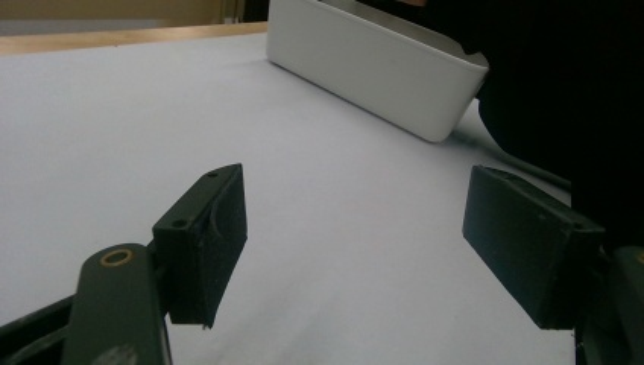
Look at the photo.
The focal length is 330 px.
1. What depth does the camera see the surface at (63, 265) at in cm?
Its depth is about 16 cm.
2. Is it the case that the surface at (576, 288) is closer to the camera than the surface at (56, 212)?
yes
3. What's the depth of the surface at (116, 234) in this frame in cm?
The camera is 18 cm from the surface at (116, 234).
4. Distance of the surface at (362, 279) relative to the surface at (93, 215) in cm?
Estimated: 16 cm.
5. Can you tell if the surface at (87, 206) is more than 10 cm away from the camera?
yes
6. i need the depth for the surface at (362, 279)
(Unit: cm)
I'd estimate 20 cm.
7. What's the depth to the surface at (93, 215) in cm?
Looks like 19 cm.
8. How far is the surface at (87, 206) to the surface at (116, 234) in cm?
Straight line: 3 cm.
